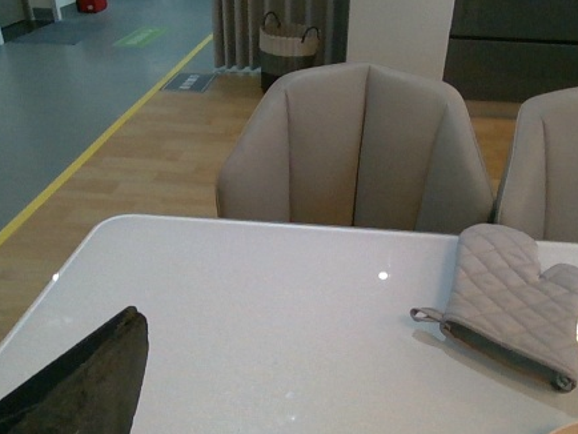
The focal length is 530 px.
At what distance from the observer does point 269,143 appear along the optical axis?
869mm

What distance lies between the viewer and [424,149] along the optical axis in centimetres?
85.8

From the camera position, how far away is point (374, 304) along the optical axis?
636mm

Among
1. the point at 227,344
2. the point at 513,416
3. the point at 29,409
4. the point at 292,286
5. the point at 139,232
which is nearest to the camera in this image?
the point at 29,409

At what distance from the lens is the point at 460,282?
0.62m

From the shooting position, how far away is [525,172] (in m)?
0.82

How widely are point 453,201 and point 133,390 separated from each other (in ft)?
2.65

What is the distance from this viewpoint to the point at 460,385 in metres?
0.52

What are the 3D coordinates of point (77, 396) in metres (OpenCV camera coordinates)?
(-0.030, 0.025, 0.077)

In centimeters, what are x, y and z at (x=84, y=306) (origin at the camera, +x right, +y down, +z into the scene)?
(-24.3, 10.7, 64.5)

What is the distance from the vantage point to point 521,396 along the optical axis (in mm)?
508

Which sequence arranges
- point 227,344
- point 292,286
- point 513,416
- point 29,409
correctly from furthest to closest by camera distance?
point 292,286
point 227,344
point 513,416
point 29,409

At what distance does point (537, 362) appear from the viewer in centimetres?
50.6

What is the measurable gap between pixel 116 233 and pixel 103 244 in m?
0.03

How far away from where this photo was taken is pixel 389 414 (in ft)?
1.63

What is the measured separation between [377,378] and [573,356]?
195 millimetres

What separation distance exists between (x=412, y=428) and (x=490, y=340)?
0.413 feet

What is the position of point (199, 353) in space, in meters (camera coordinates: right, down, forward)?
(-0.096, 0.146, 0.575)

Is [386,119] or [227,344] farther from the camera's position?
[386,119]

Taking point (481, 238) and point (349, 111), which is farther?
point (349, 111)

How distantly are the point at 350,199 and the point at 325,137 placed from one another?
11.9 centimetres

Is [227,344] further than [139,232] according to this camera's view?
No

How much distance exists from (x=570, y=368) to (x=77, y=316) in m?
0.54
